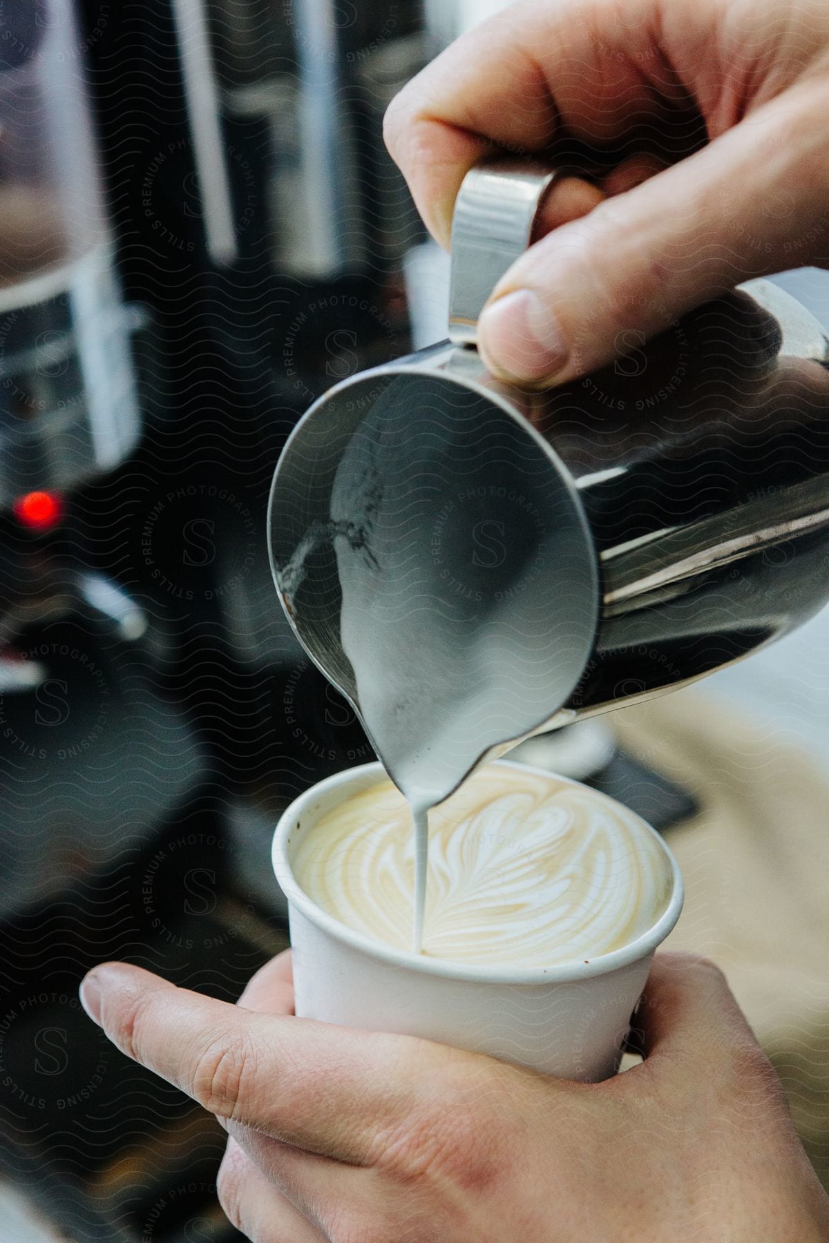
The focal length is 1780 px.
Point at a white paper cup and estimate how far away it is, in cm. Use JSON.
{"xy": [463, 994], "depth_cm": 38.3}
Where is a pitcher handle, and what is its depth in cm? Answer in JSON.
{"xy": [491, 234], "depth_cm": 37.4}
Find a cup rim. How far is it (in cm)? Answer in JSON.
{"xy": [446, 965], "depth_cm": 37.7}
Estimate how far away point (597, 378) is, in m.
0.361
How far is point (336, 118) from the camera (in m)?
0.572
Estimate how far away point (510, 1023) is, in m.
0.386
